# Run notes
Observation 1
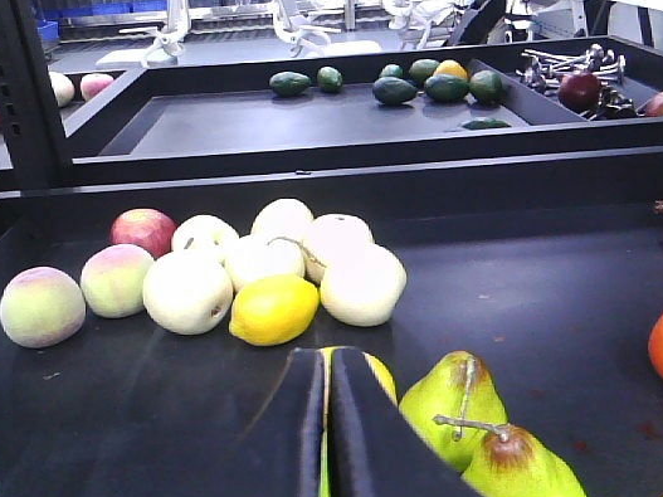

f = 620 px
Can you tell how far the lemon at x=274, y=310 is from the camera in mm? 576
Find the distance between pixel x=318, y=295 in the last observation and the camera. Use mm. 618
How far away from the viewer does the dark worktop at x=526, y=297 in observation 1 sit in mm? 656
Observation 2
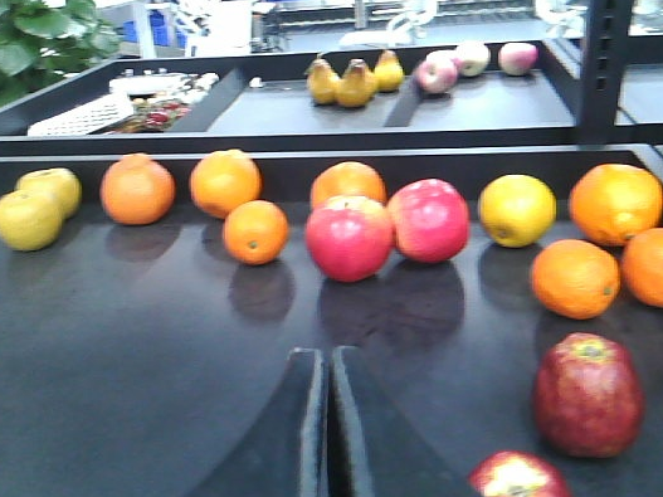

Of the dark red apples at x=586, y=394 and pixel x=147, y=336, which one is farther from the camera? pixel x=147, y=336
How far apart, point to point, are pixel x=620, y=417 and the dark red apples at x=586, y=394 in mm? 25
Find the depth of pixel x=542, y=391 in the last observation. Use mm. 439
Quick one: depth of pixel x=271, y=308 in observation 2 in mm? 655
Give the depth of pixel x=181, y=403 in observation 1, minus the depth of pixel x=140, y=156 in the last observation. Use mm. -328
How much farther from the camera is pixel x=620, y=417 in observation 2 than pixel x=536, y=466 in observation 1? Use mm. 57
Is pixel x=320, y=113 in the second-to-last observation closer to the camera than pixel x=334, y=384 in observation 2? No.
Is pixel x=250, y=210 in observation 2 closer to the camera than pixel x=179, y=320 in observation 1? No.
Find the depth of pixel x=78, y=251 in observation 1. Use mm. 822
